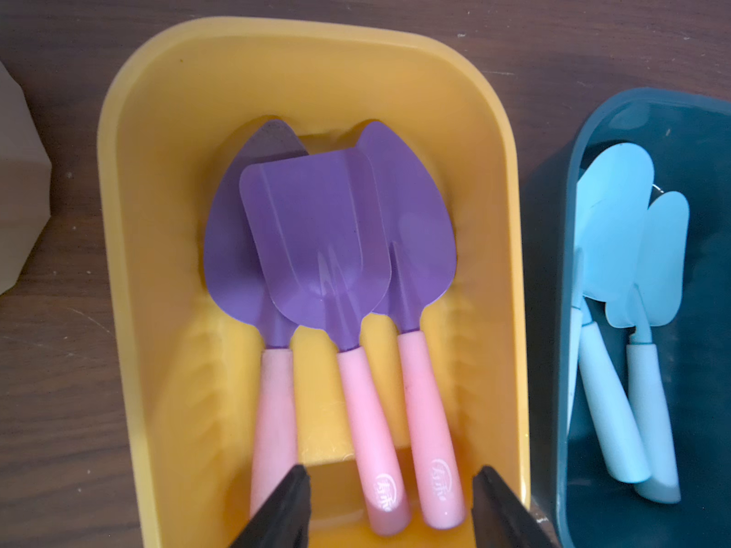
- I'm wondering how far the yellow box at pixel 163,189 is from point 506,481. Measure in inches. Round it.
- 8 inches
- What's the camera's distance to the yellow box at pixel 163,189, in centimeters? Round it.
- 14 centimeters
